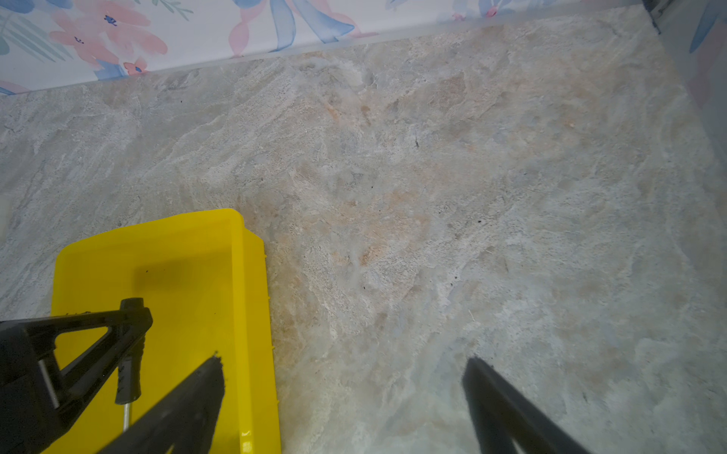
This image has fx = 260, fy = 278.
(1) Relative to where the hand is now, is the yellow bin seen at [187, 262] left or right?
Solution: left
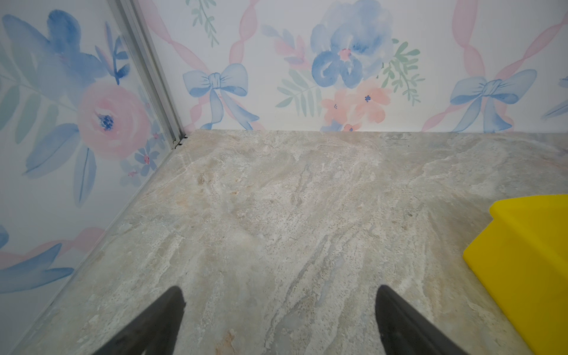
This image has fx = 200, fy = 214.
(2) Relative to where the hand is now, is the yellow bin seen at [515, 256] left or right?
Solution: right
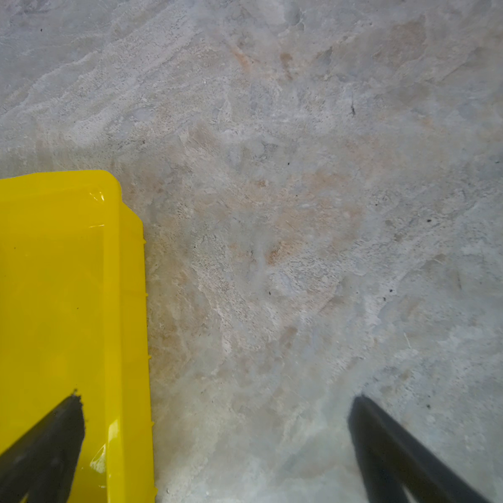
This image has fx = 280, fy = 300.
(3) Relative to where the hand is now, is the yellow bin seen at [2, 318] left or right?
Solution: left
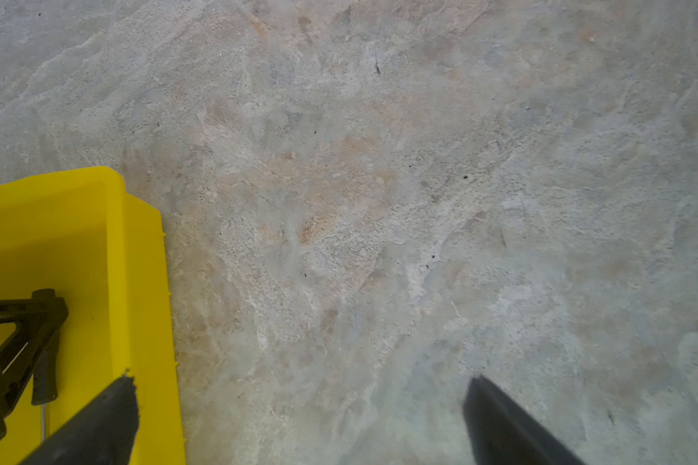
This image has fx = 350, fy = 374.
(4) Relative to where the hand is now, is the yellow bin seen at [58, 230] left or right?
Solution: left
